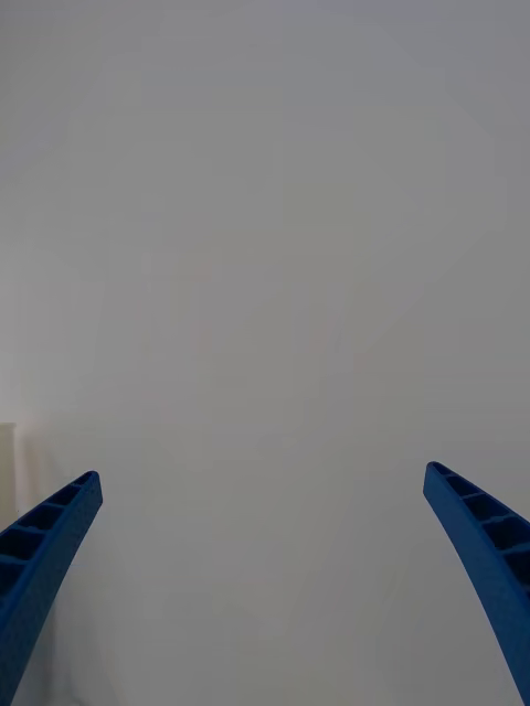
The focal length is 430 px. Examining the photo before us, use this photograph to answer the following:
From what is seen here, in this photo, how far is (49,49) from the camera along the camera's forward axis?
0.605m

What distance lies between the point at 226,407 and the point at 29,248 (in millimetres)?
504

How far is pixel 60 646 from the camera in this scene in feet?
2.428

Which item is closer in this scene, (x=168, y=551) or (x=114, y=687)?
(x=168, y=551)

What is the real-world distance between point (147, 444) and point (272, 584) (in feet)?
0.705

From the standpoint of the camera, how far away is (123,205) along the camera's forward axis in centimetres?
50.3

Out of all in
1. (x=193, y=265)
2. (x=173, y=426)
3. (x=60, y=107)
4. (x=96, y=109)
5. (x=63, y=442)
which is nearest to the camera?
(x=193, y=265)

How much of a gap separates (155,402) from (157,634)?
0.959 ft

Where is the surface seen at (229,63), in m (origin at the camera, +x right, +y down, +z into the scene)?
(-0.030, -0.257, 0.379)

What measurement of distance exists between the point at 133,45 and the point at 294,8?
23.8 centimetres

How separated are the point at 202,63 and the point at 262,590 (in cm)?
48.9

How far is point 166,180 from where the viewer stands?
444 millimetres

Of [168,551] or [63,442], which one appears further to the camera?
[63,442]

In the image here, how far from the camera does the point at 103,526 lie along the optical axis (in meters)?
0.609

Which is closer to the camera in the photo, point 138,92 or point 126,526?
point 138,92

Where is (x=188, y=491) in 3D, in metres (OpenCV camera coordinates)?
(-0.079, 0.144, 0.453)

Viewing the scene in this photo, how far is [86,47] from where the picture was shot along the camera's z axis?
541 millimetres

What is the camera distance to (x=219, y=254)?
1.299 feet

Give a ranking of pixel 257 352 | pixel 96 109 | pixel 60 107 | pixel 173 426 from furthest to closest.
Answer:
1. pixel 60 107
2. pixel 96 109
3. pixel 173 426
4. pixel 257 352

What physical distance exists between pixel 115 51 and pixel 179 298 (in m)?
0.316

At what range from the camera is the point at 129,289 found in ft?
1.657

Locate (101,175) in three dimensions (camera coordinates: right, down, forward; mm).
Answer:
(-201, -220, 532)

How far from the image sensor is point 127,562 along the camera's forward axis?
0.564 meters
